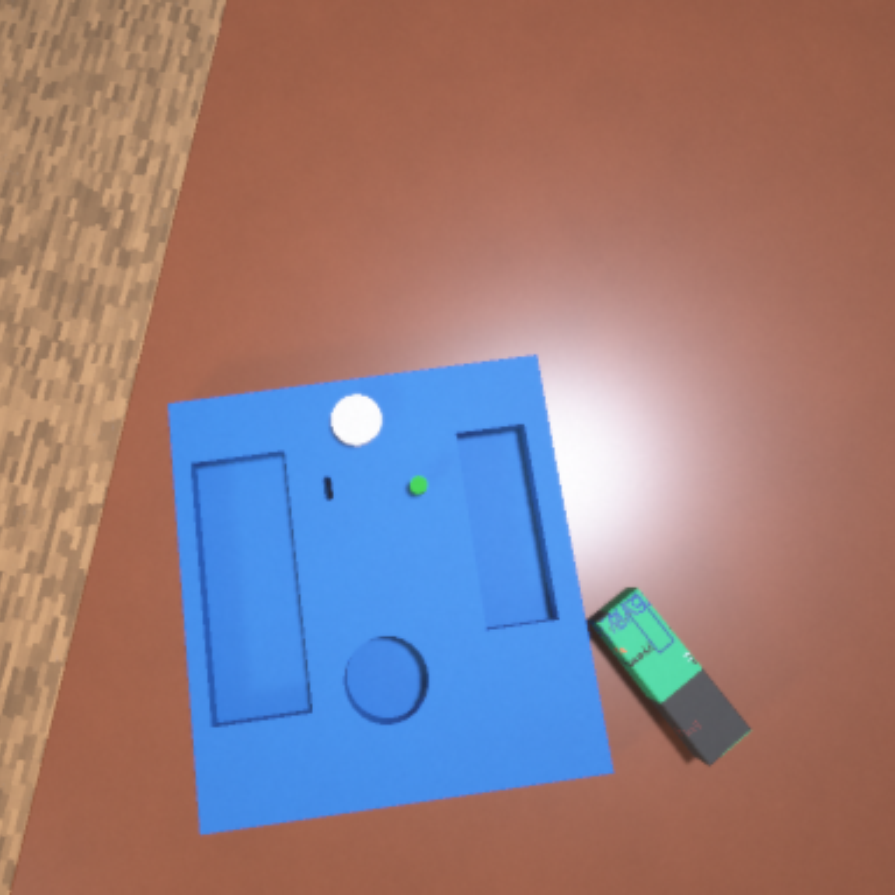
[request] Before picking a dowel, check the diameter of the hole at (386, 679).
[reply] roughly 4 centimeters
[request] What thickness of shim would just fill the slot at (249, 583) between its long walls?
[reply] roughly 5 centimeters
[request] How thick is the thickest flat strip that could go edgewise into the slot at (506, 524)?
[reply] roughly 4 centimeters
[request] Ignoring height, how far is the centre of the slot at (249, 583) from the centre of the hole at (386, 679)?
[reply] roughly 8 centimeters
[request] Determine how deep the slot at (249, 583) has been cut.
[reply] roughly 1 centimeter
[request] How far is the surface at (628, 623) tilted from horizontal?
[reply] roughly 0 deg
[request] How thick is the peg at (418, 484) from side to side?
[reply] roughly 1 centimeter
